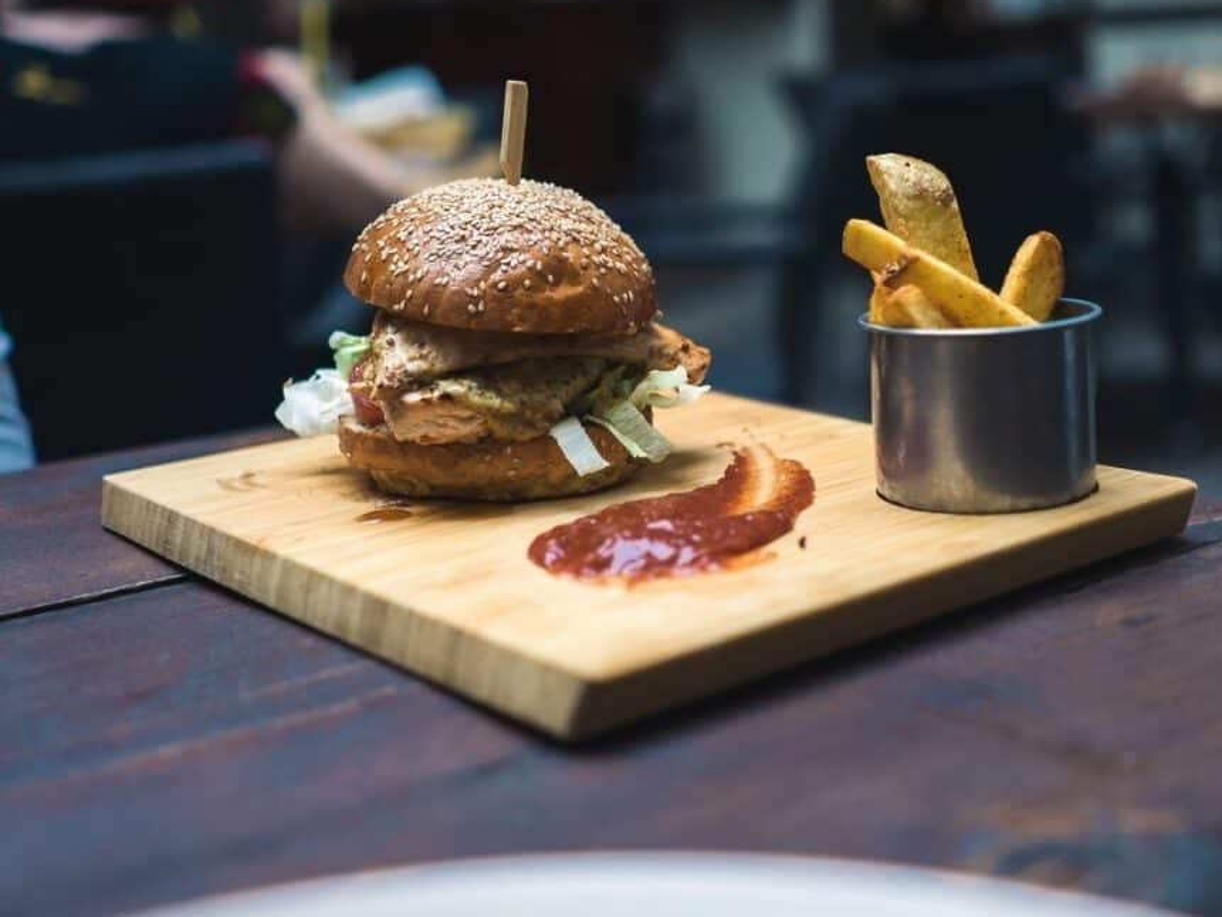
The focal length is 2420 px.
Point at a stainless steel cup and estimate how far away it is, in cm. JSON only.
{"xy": [984, 413], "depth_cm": 76.9}
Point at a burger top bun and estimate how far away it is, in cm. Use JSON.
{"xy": [503, 260], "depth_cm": 83.1}
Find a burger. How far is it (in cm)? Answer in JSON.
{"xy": [498, 348], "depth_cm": 84.0}
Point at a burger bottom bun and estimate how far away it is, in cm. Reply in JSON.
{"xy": [479, 466], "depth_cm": 82.1}
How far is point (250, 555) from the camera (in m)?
0.769
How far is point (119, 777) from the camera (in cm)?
64.2
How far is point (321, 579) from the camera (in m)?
0.738
